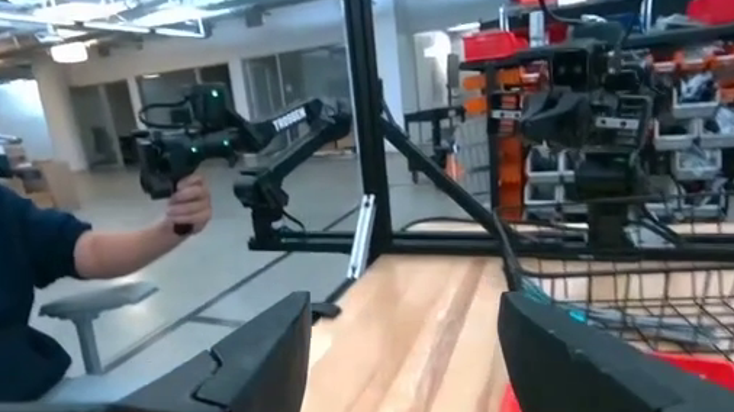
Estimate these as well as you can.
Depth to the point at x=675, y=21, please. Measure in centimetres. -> 195.9
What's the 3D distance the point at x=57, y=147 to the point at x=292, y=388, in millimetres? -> 6308
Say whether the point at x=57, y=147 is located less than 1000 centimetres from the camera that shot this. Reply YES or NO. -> YES
